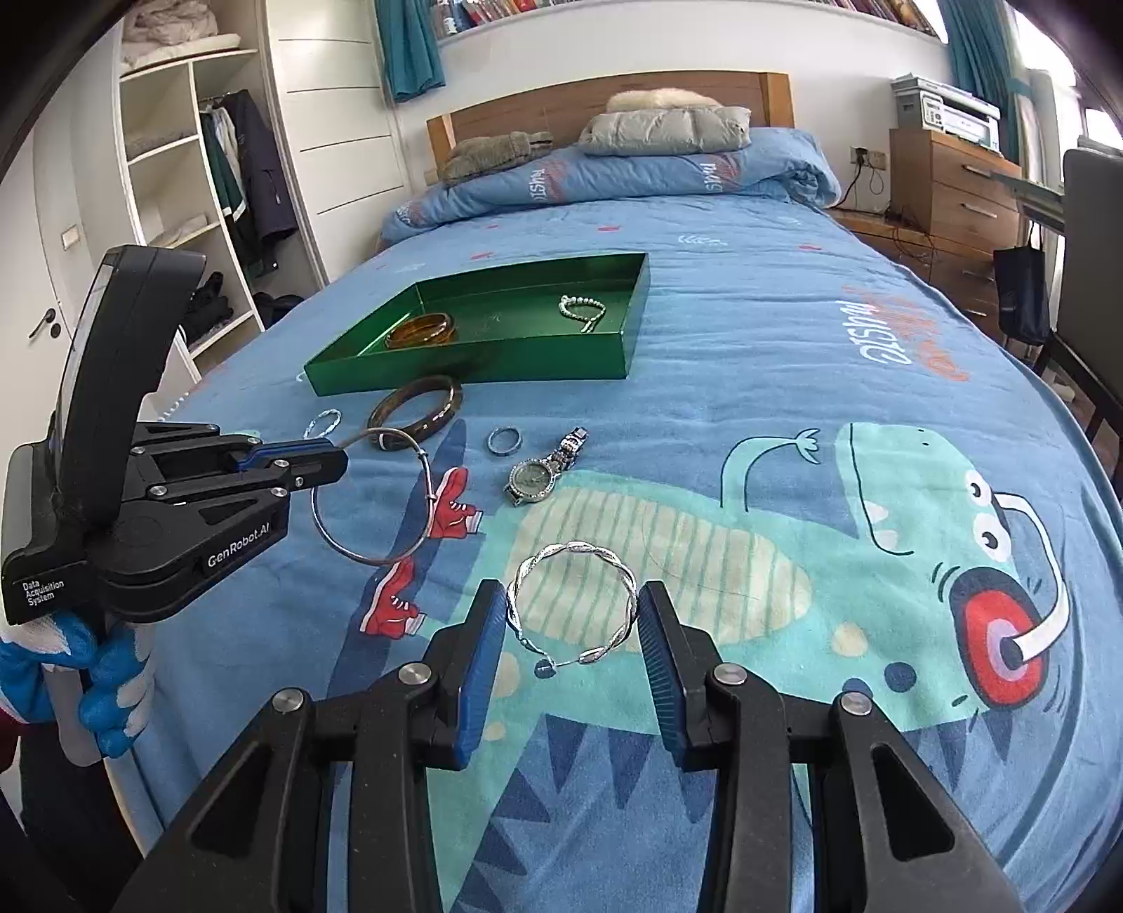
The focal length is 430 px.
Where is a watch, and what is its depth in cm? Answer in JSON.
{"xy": [532, 480], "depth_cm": 22.3}
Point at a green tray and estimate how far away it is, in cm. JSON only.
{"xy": [547, 353], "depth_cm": 29.2}
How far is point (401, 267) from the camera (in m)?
0.814
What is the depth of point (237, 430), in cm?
37.2
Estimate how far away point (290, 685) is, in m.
0.160
